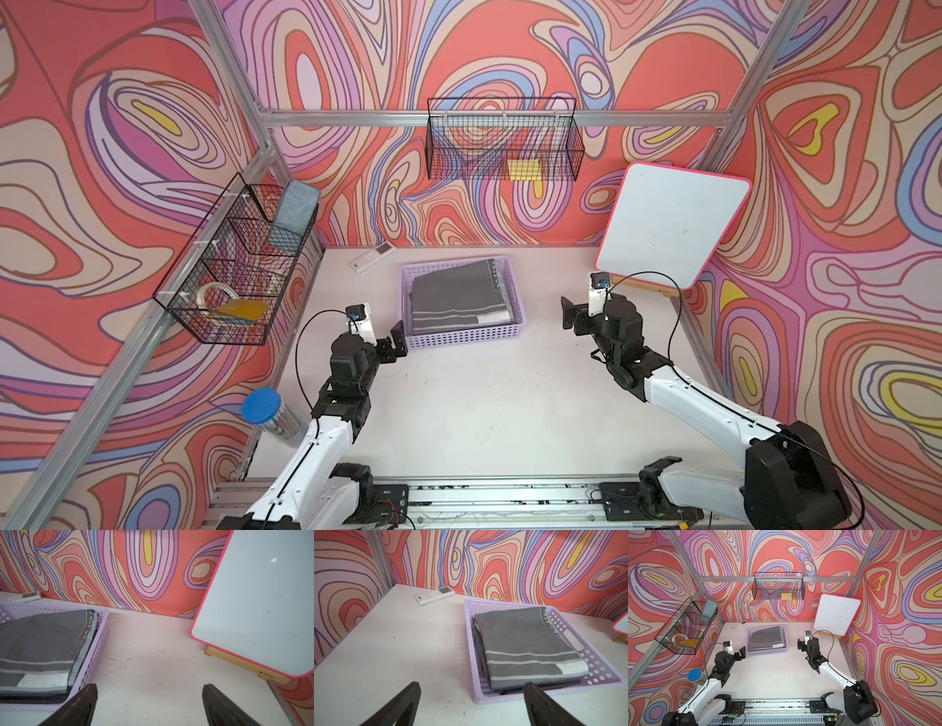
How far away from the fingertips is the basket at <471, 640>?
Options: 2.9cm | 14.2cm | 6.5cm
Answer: 14.2cm
